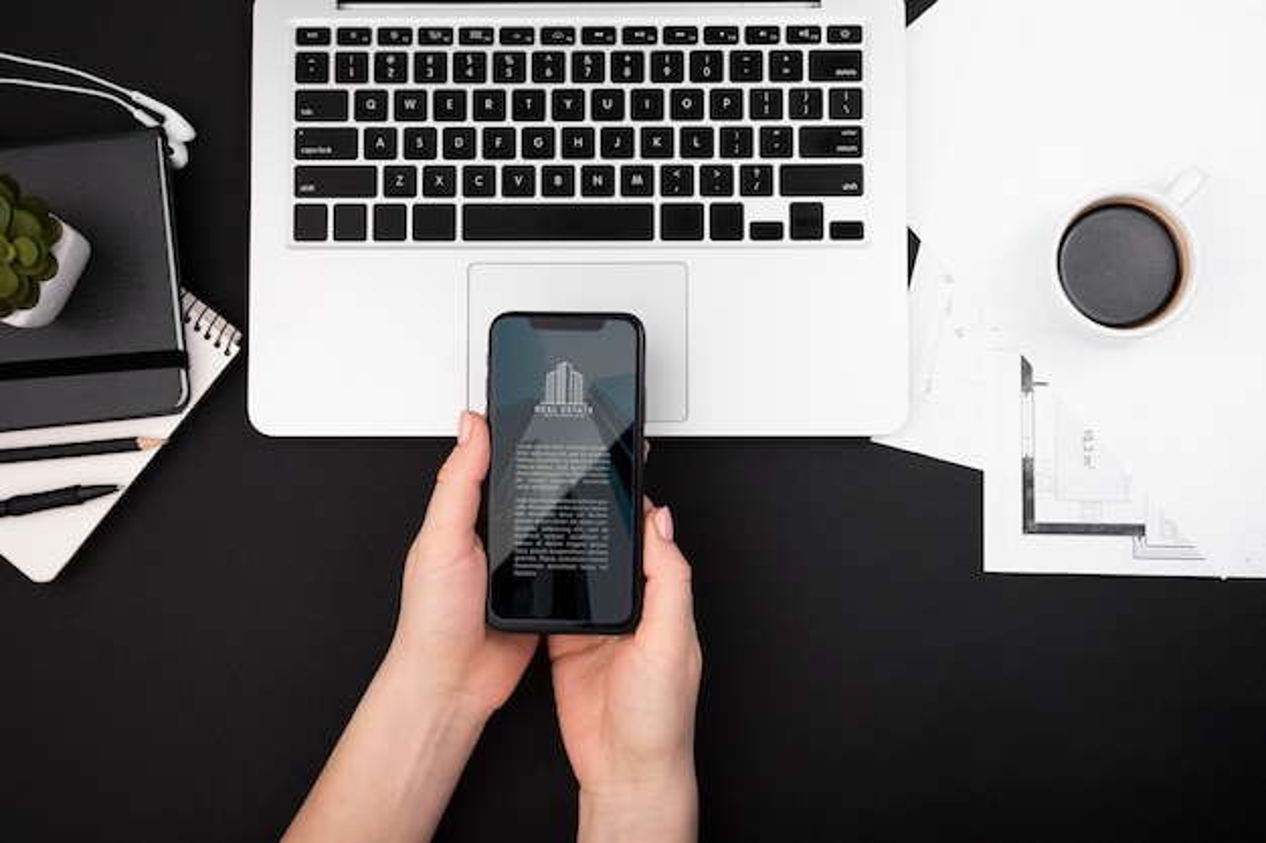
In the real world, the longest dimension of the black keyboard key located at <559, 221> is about 9 cm.
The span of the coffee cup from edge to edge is 7 cm.
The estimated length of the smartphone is 15 cm.
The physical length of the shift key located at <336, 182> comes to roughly 4 cm.
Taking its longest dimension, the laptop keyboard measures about 27 cm.
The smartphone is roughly 7 cm across.
